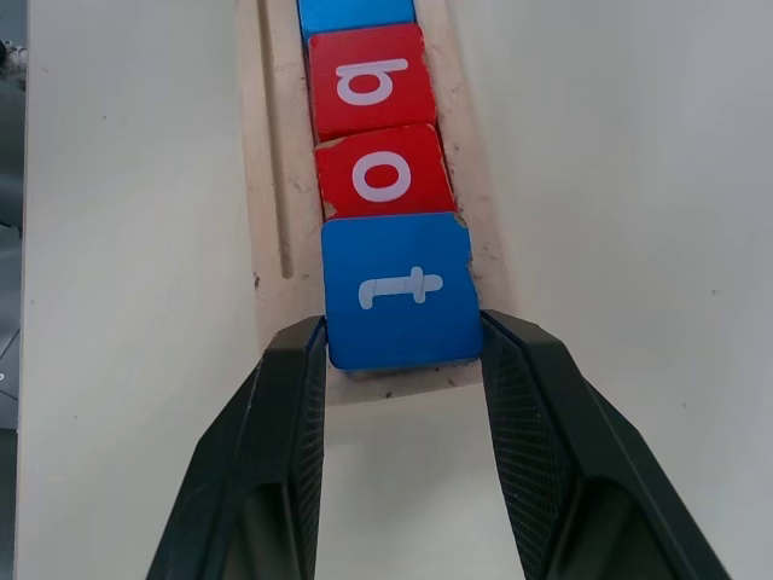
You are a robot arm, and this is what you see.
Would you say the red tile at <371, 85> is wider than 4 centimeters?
Nope.

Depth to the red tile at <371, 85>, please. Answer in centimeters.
11

